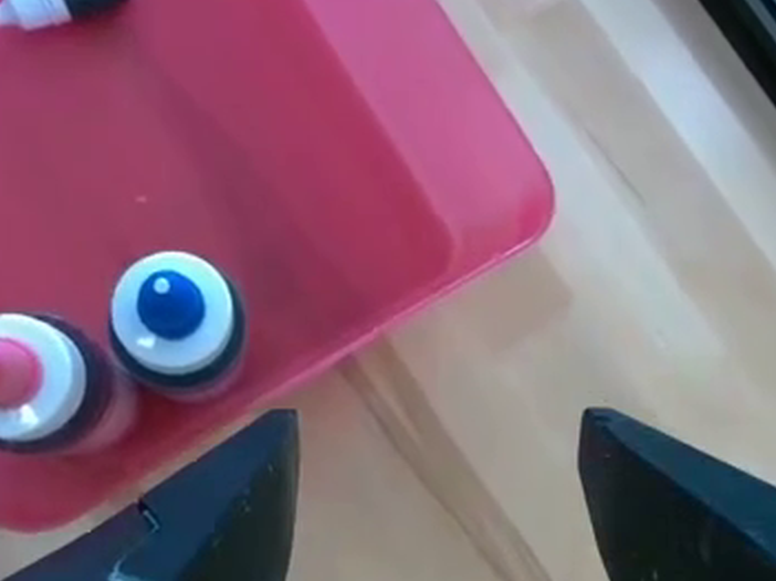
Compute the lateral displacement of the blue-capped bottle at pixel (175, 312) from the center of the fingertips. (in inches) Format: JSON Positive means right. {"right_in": -2.3}
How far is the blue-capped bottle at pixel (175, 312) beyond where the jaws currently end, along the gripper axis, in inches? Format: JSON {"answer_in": 2.1}
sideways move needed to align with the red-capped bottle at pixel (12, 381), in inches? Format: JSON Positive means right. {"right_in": -3.4}
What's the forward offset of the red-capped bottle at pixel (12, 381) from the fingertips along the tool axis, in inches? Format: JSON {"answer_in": 1.5}
